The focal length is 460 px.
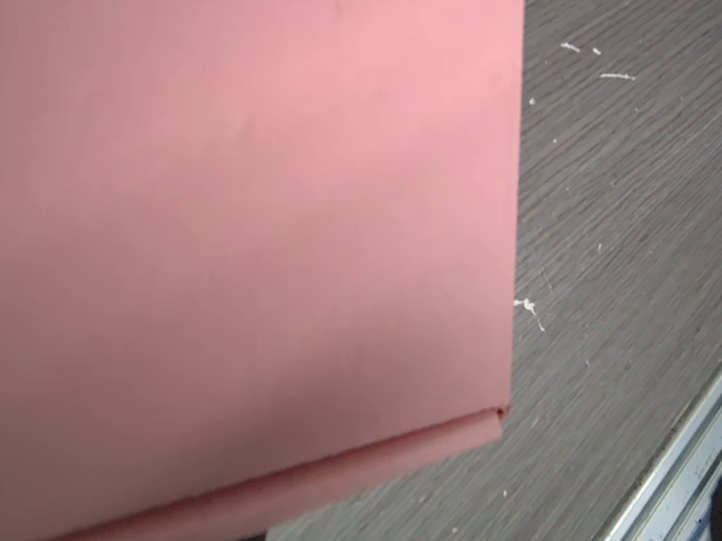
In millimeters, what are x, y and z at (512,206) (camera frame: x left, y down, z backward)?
(-34, -14, -98)

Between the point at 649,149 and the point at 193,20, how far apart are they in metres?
0.17

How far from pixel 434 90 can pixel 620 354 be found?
0.15 metres

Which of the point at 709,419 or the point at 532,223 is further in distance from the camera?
the point at 709,419

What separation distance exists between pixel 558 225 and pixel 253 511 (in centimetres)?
12.5

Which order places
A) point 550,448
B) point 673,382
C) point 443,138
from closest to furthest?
1. point 443,138
2. point 550,448
3. point 673,382

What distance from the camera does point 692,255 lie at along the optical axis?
18.9cm

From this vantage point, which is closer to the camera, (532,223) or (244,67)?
(244,67)

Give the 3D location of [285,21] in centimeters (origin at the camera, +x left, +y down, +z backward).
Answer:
(1.1, -3.7, -7.5)

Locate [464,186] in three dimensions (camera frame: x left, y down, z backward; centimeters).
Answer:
(-2.2, -1.6, -9.3)

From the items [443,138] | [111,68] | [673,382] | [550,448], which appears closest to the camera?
[111,68]

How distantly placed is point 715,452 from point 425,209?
0.24 meters

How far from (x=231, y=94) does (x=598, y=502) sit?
0.20 meters

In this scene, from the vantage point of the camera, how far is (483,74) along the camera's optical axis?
0.298 feet

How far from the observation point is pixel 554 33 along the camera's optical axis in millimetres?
142

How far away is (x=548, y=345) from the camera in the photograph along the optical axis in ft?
0.53

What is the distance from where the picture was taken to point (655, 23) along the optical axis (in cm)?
15.8

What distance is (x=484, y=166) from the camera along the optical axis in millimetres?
94

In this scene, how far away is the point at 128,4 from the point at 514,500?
0.17 m

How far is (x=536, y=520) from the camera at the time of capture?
0.568ft

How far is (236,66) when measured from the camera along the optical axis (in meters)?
0.07

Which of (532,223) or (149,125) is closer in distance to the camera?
(149,125)

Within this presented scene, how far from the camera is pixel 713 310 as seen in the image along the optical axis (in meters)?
0.20
